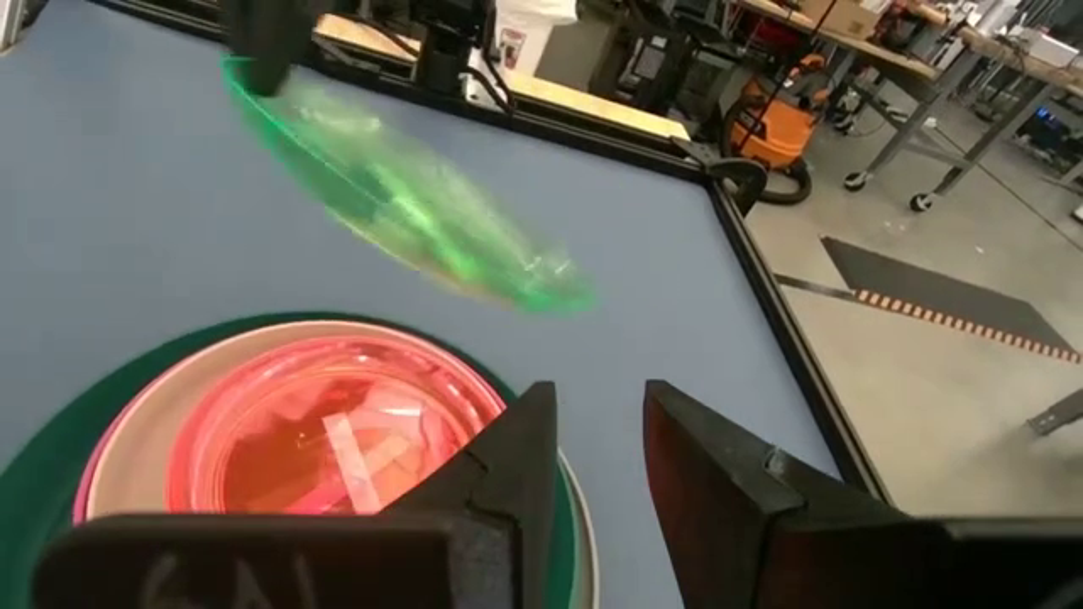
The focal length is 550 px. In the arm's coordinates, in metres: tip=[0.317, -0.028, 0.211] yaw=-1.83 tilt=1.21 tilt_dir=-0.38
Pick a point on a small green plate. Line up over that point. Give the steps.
Small green plate: at (39, 479)
Spot straight below the gripper: below the image
Error right in the image: about -0.170 m
Error up in the image: about 0.047 m
Image right, in the arm's axes = (cos(yaw), sin(yaw)) = (cos(-1.83), sin(-1.83)) = (-0.256, -0.967)
Image up, in the arm's axes = (-sin(yaw), cos(yaw)) = (0.967, -0.256)
Move = error right * image right + error up * image up = -0.170 * (-0.256, -0.967) + 0.047 * (0.967, -0.256) = (0.089, 0.152) m
Goal = tip + move = (0.317, -0.028) + (0.089, 0.152) = (0.406, 0.124) m
Distance to move = sqrt(0.089^2 + 0.152^2) = 0.176 m
Lined up before moving (within 0.02 m)? 0.176 >= 0.02, so no
